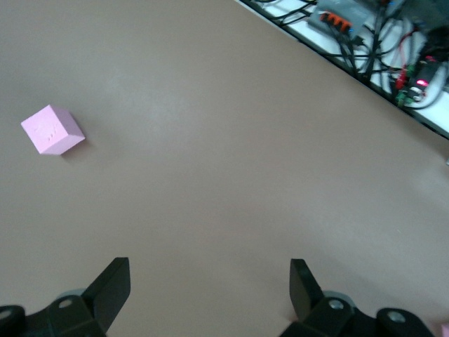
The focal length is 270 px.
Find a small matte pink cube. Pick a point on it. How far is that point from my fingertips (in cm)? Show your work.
Where the fingertips would meet: at (209, 274), depth ≈ 16.4 cm
Small matte pink cube: at (52, 129), depth ≈ 46.6 cm
Ahead = object depth − fingertip depth = 46.6 − 16.4 = 30.2 cm
Right of the fingertips ≈ -29.1 cm
Down from the fingertips ≈ -13.5 cm
Distance = √(ahead² + right² + down²) = √(30.2² + (-29.1)² + (-13.5)²) = 44.1 cm
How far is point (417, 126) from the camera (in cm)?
53.2
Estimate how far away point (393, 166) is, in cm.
53.3
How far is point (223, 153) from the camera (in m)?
0.528
